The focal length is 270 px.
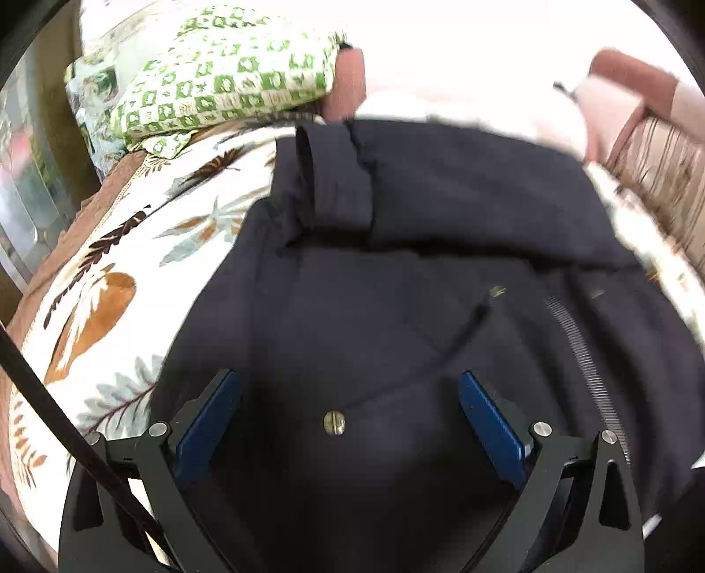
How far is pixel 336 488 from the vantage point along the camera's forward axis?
0.088 meters

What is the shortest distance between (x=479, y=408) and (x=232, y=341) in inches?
4.62

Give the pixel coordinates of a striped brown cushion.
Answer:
(661, 168)

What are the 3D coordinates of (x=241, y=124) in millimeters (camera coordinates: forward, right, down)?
(439, -223, -346)

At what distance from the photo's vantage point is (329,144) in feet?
0.616

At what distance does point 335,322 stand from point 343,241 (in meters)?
0.074

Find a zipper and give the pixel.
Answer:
[582, 353]

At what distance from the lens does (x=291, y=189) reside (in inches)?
8.28

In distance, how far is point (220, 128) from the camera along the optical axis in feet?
1.407

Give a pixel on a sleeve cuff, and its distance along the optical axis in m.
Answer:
[331,176], 0.180 m

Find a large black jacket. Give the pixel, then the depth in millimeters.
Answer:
[419,265], 186 millimeters

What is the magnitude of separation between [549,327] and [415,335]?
111mm

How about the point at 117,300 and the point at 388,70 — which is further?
the point at 388,70

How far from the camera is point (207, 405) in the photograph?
81 millimetres

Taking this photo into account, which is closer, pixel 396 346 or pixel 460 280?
pixel 396 346

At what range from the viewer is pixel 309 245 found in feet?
0.636

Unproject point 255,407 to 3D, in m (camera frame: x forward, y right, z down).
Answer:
(0.110, -0.043, 0.051)

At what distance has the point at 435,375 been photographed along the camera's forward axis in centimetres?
12.3

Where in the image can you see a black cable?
[53,406]

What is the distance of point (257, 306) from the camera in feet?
0.481

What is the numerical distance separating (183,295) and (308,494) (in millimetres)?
179

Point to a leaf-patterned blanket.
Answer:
(110, 287)
